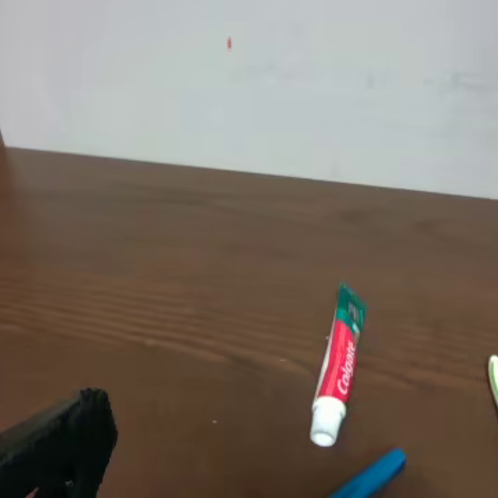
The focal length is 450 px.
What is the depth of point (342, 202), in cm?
57.1
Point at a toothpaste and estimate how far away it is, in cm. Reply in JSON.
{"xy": [338, 367], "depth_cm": 30.5}
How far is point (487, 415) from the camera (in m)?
0.302
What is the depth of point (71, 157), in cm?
65.2
